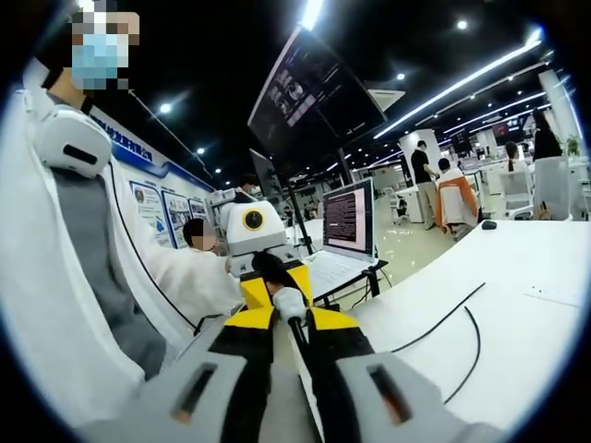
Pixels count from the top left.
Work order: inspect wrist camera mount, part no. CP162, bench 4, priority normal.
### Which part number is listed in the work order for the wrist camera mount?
CP162

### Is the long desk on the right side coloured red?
No, it's white

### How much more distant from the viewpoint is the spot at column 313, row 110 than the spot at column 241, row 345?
About 0.4 meters.

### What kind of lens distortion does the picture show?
Wide fisheye distortion

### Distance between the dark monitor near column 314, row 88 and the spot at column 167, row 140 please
About 2.8 meters.

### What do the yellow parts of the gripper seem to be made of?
They seem to be made of plastic.

